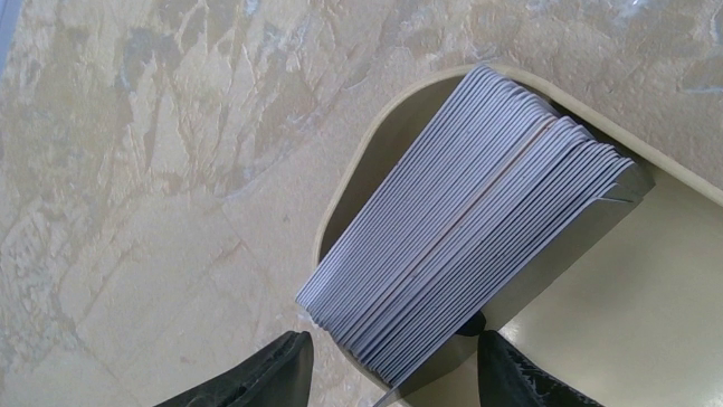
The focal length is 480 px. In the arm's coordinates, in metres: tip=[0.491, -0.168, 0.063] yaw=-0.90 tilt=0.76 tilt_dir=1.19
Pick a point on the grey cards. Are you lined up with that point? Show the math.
Grey cards: at (462, 214)
Spot straight below the gripper: (393, 343)
Error right in the picture ≈ 0.028 m
Error up in the picture ≈ 0.043 m
Picture right, in the arm's axes = (cos(yaw), sin(yaw)) = (cos(-0.90), sin(-0.90)) = (0.622, -0.783)
Picture up, in the arm's axes = (-sin(yaw), cos(yaw)) = (0.783, 0.622)
Move = error right × picture right + error up × picture up = 0.028 × (0.622, -0.783) + 0.043 × (0.783, 0.622) = (0.051, 0.005) m
Goal = tip + move = (0.491, -0.168) + (0.051, 0.005) = (0.542, -0.163) m
Distance to move = √(0.051² + 0.005²) = 0.051 m
Lined up (within 0.02 m)? 0.051 ≥ 0.02, so no
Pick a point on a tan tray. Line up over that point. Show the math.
Tan tray: at (698, 324)
Spot straight below the gripper: (393, 343)
Error right in the picture ≈ 0.086 m
Error up in the picture ≈ 0.006 m
Picture right, in the arm's axes = (cos(yaw), sin(yaw)) = (cos(-0.90), sin(-0.90)) = (0.622, -0.783)
Picture up, in the arm's axes = (-sin(yaw), cos(yaw)) = (0.783, 0.622)
Move = error right × picture right + error up × picture up = 0.086 × (0.622, -0.783) + 0.006 × (0.783, 0.622) = (0.058, -0.064) m
Goal = tip + move = (0.491, -0.168) + (0.058, -0.064) = (0.549, -0.232) m
Distance to move = √(0.058² + (-0.064)²) = 0.086 m
Lined up before moving (within 0.02 m)? 0.086 ≥ 0.02, so no
